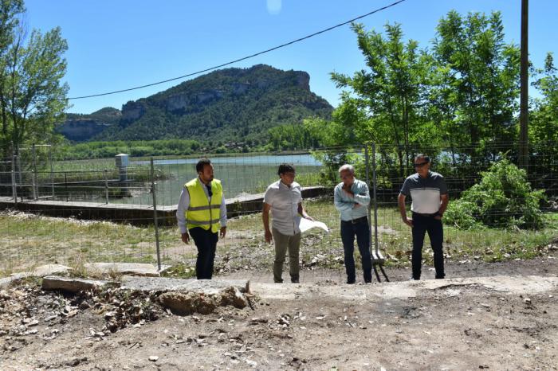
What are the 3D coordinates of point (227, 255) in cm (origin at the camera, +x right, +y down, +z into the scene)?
(-103, 141, 869)

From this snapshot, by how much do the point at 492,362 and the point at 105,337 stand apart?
11.3ft

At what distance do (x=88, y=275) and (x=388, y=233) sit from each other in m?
6.60

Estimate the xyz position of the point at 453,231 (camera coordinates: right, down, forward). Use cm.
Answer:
(385, 101, 954)

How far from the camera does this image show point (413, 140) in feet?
57.2

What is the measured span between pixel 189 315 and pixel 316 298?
139cm

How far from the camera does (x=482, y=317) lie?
4.27 meters

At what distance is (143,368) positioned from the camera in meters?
3.53

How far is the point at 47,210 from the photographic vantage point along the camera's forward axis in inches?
599

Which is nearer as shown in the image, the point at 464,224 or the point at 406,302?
the point at 406,302

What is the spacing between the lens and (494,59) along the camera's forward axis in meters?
15.4

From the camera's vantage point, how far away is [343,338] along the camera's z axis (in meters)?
3.97

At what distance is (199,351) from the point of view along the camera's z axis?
12.4ft

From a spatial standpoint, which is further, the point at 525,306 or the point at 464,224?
the point at 464,224

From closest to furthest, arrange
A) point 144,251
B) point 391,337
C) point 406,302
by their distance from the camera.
1. point 391,337
2. point 406,302
3. point 144,251

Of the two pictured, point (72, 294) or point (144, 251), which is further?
point (144, 251)

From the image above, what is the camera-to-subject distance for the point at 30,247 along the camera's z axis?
33.0 ft

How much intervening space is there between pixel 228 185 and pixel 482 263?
5892mm

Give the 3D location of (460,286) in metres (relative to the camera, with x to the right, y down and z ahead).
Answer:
(2.11, 1.17, 5.05)

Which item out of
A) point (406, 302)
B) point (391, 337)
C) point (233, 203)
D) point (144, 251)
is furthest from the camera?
point (233, 203)

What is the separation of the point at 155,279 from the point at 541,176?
10.9 m

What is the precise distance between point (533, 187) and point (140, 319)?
11175mm

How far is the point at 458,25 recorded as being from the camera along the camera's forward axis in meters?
16.4
